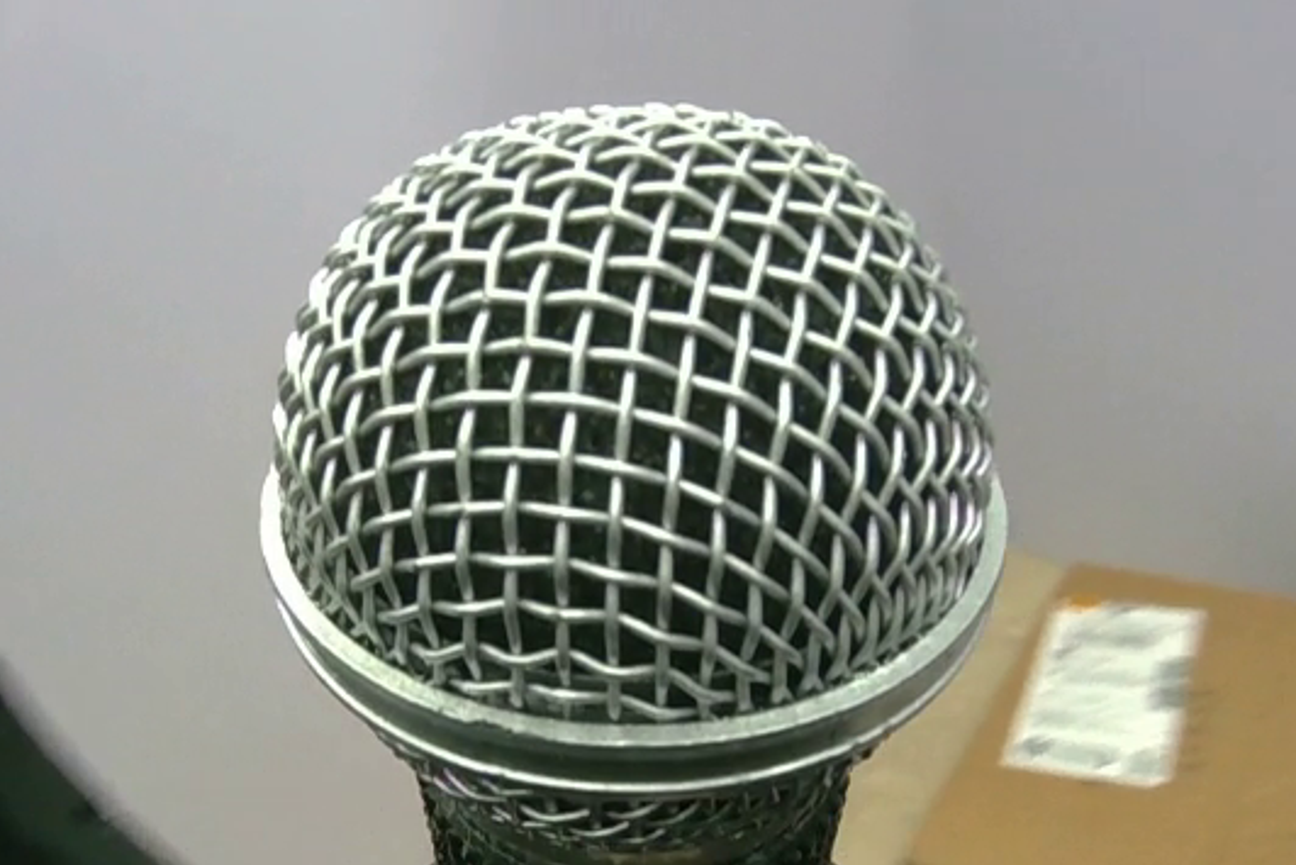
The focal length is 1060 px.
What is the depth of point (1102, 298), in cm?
66.7
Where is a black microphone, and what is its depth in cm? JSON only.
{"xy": [637, 505], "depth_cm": 6.5}
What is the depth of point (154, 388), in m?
0.50
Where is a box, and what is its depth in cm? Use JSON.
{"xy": [1168, 822], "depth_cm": 49.0}
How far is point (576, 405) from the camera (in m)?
0.07
